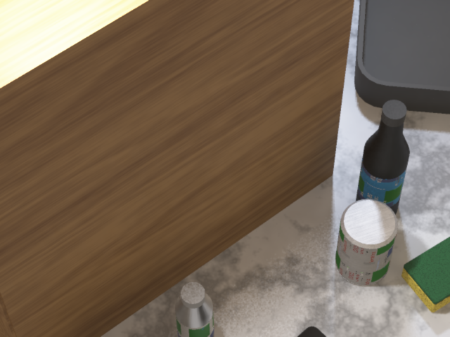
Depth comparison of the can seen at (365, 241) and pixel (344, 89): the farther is pixel (344, 89).
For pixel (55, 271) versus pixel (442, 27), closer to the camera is pixel (55, 271).
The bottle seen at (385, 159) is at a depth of 1.5 metres.
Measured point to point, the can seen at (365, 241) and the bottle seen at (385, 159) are 0.1 metres apart.
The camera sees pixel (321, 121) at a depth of 1.6 metres.
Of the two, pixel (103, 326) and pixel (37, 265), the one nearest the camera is pixel (37, 265).
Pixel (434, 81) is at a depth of 1.8 metres.
